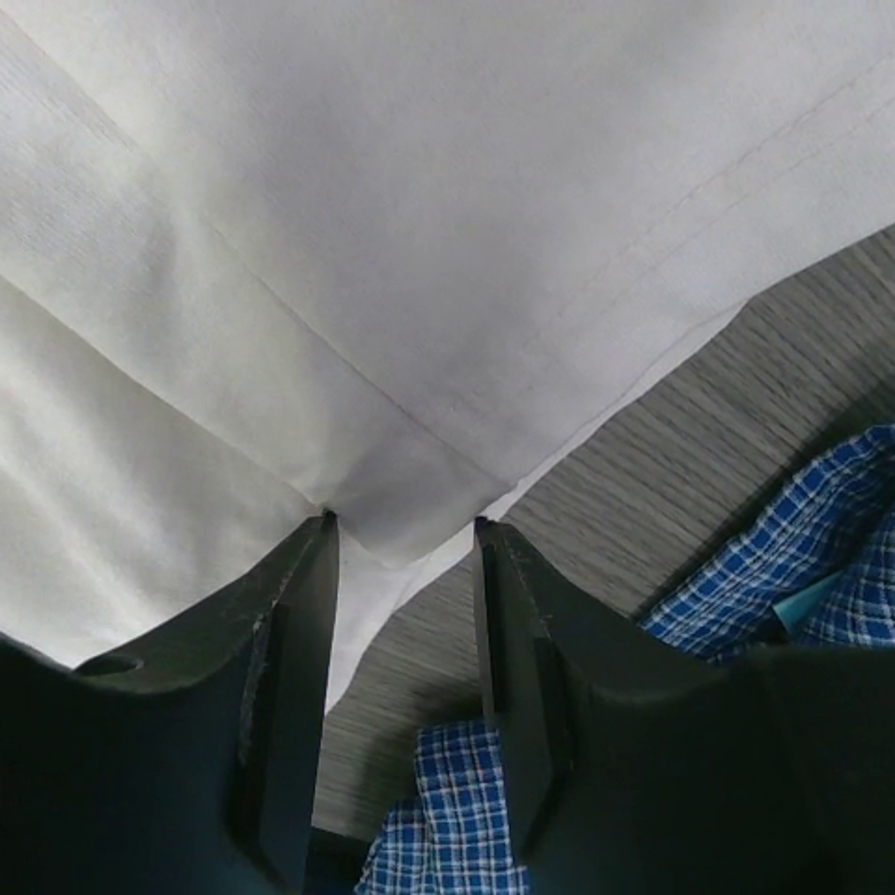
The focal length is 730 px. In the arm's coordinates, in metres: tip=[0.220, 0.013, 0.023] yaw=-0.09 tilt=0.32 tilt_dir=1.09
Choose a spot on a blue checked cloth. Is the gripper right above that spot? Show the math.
Blue checked cloth: at (894, 517)
Going straight down, the gripper lands at: (408, 532)
Gap right in the picture: about 0.097 m
Gap up in the picture: about 0.007 m
Picture right, in the arm's axes = (cos(yaw), sin(yaw)) = (cos(-0.09), sin(-0.09)) = (0.996, -0.090)
Picture up, in the arm's axes = (-sin(yaw), cos(yaw)) = (0.090, 0.996)
Move = gap right * picture right + gap up * picture up = 0.097 * (0.996, -0.090) + 0.007 * (0.090, 0.996) = (0.097, -0.002) m
New position = tip + move = (0.220, 0.013) + (0.097, -0.002) = (0.317, 0.011) m
Distance to move = sqrt(0.097^2 + (-0.002)^2) = 0.097 m
Lined up (within 0.02 m)? 0.097 >= 0.02, so no
